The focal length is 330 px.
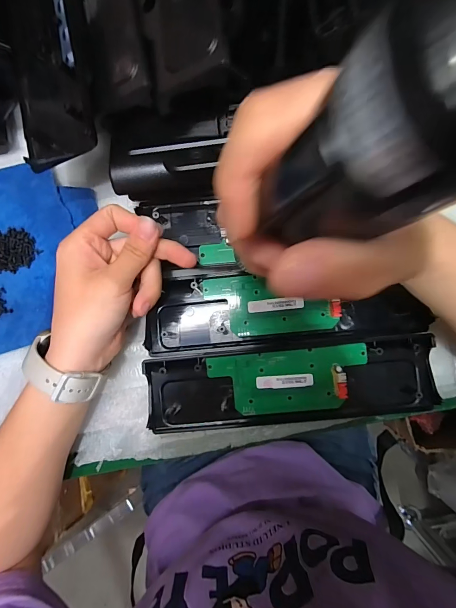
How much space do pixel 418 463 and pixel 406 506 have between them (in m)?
0.144

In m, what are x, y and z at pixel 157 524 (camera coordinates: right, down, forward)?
(-0.091, 0.286, 0.422)

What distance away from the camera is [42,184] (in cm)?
30.5

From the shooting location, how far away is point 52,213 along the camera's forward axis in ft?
1.008

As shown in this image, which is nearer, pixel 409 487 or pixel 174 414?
pixel 174 414

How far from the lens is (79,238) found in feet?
0.740

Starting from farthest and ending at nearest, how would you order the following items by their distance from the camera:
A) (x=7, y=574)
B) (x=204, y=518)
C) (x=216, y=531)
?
(x=204, y=518) → (x=216, y=531) → (x=7, y=574)

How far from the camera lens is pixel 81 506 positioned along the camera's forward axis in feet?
2.575

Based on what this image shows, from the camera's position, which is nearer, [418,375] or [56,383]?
[56,383]

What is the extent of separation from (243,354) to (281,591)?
6.84 inches

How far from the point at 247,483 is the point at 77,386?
25.6cm

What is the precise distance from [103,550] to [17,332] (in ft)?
3.586

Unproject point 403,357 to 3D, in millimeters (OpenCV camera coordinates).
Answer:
(156, 48, 290)

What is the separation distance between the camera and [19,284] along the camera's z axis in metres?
0.310

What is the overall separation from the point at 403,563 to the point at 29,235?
40.9 centimetres

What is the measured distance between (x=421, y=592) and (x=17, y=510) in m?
0.290

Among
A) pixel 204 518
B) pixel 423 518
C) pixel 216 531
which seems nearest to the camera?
pixel 216 531

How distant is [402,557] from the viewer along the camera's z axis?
0.238m

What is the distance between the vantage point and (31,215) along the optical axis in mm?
310

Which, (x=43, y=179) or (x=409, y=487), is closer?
(x=43, y=179)

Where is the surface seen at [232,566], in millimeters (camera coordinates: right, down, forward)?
(4, 215, 268)

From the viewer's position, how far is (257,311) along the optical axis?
0.955 ft

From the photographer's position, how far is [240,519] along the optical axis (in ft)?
1.039
